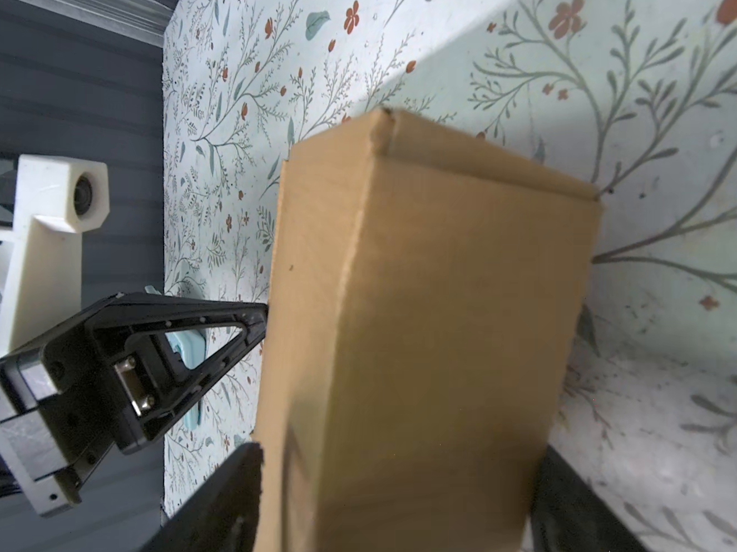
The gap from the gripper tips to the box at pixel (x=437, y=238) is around 6.0 centimetres.
